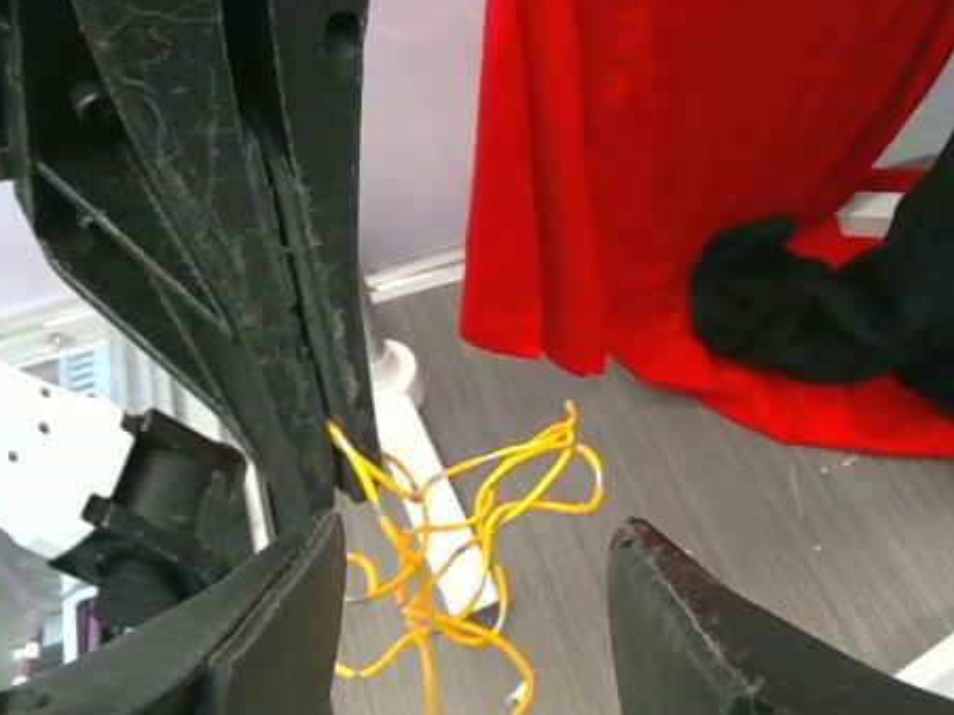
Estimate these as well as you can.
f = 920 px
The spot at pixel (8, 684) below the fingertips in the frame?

yes

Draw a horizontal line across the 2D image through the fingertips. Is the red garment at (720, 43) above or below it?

above

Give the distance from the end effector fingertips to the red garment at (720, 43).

14.9 in

